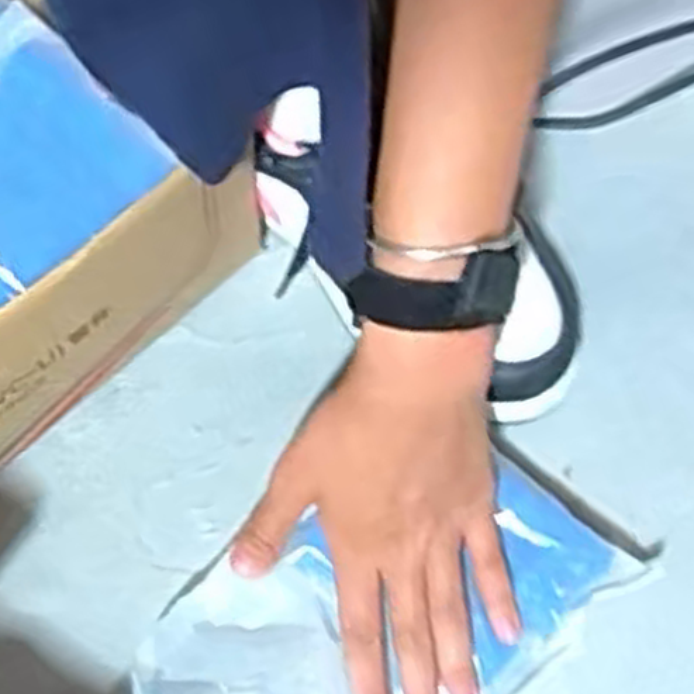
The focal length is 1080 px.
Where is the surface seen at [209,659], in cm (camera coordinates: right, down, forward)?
(-5.9, 13.4, 45.2)

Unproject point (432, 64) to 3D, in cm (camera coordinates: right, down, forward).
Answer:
(2.6, -8.8, 35.0)

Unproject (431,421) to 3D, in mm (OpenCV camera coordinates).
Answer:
(32, 29, 419)

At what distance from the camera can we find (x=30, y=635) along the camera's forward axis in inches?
18.74

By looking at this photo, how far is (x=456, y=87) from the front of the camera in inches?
13.90

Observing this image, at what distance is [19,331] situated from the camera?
0.408m

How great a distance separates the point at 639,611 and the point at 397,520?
0.138 m

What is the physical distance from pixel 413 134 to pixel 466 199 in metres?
0.029

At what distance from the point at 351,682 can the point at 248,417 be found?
0.447ft

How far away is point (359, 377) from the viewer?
0.406 m

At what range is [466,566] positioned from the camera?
463 mm

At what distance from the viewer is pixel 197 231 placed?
1.511 feet

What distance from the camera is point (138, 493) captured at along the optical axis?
504 mm

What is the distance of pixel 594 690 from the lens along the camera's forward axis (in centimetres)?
48.6

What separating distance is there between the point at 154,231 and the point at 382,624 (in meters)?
0.190

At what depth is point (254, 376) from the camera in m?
0.524
